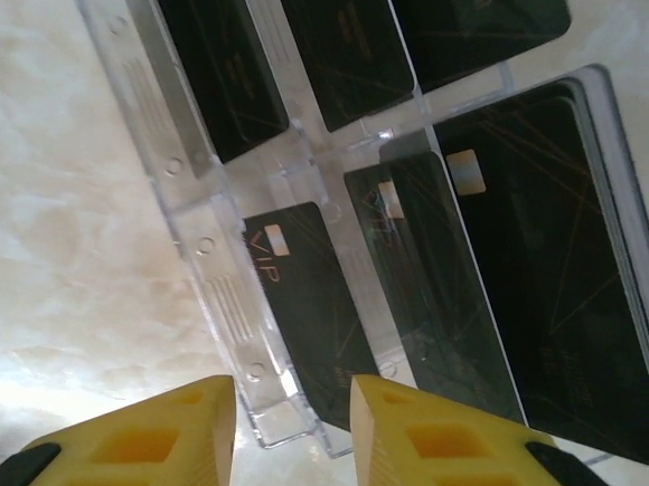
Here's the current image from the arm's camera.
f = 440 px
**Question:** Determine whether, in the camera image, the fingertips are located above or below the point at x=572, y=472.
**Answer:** In the camera image, the fingertips are above the point at x=572, y=472.

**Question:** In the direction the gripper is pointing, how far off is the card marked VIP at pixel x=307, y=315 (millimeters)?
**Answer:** Estimated 53 mm.

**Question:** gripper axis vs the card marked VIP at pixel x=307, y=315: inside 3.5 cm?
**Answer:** Yes.

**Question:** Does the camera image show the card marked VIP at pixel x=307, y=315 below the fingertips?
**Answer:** No.

